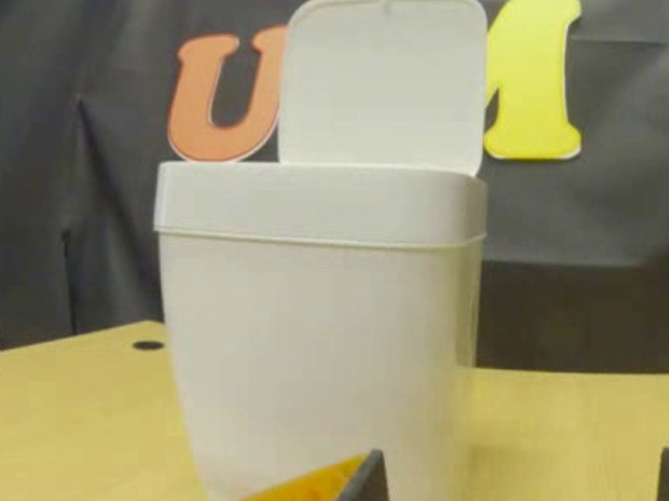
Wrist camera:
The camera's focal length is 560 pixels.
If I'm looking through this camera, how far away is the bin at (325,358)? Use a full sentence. From the lens, the bin at (325,358) is about 30.0 centimetres away.
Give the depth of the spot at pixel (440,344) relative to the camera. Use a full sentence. From the viewpoint of this photo, the spot at pixel (440,344) is 30.0 centimetres away.
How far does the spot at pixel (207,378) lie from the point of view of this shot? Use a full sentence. The distance from the camera to the spot at pixel (207,378) comes out to 32.7 centimetres.
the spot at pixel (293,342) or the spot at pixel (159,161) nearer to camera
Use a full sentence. Depth-wise, of the spot at pixel (293,342) and the spot at pixel (159,161), the nearer is the spot at pixel (293,342).
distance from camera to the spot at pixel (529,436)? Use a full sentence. In this image, the depth of the spot at pixel (529,436) is roughly 51.9 centimetres.
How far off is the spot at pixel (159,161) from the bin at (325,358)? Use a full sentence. Taking depth into account, the bin at (325,358) and the spot at pixel (159,161) are 91.0 centimetres apart.
